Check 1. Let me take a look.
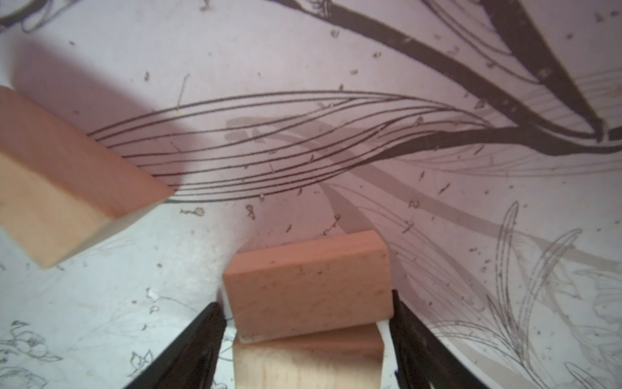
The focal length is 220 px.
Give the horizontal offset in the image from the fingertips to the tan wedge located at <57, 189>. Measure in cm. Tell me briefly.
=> About 6.4 centimeters left, I think.
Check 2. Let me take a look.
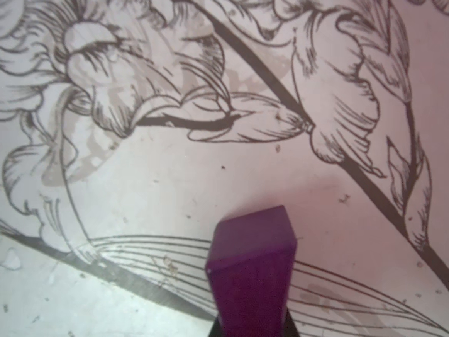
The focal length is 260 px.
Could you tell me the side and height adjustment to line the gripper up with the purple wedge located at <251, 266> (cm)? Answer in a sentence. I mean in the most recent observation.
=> That's 0.1 centimeters left and 3.6 centimeters up.
